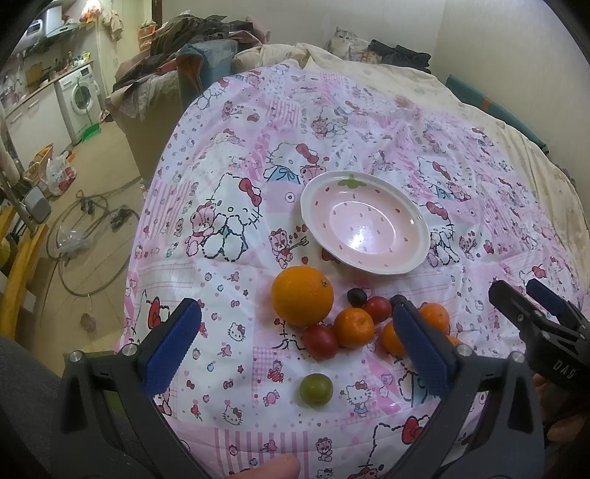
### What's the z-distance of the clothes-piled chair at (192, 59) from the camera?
0.332 m

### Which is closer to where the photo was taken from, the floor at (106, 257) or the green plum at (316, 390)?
The green plum

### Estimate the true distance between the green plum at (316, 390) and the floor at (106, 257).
1.038 m

